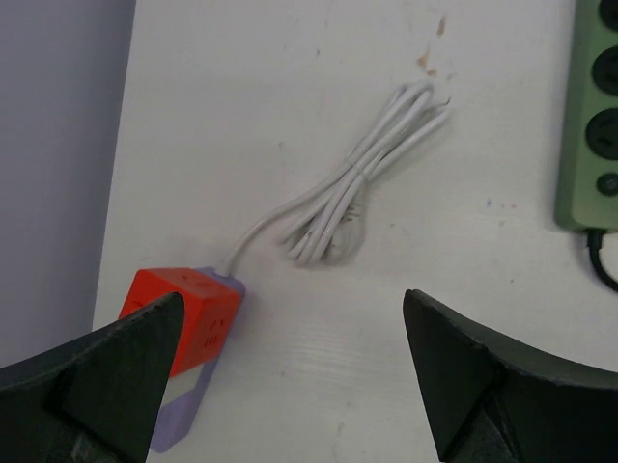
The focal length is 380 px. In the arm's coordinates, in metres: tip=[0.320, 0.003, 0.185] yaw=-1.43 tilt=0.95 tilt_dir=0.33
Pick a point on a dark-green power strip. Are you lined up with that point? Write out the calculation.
Dark-green power strip: at (586, 198)
Where the gripper would land if it went straight down: (356, 279)
Offset right in the image ~ 0.164 m
Offset up in the image ~ 0.058 m
Image right, in the arm's axes = (cos(yaw), sin(yaw)) = (cos(-1.43), sin(-1.43)) = (0.140, -0.990)
Image up, in the arm's axes = (-sin(yaw), cos(yaw)) = (0.990, 0.140)
Move = offset right * image right + offset up * image up = 0.164 * (0.140, -0.990) + 0.058 * (0.990, 0.140) = (0.080, -0.154) m
Target = tip + move = (0.320, 0.003) + (0.080, -0.154) = (0.400, -0.151) m
Distance to move = sqrt(0.080**2 + (-0.154)**2) = 0.174 m
Lined up (within 0.02 m)? 0.174 >= 0.02, so no
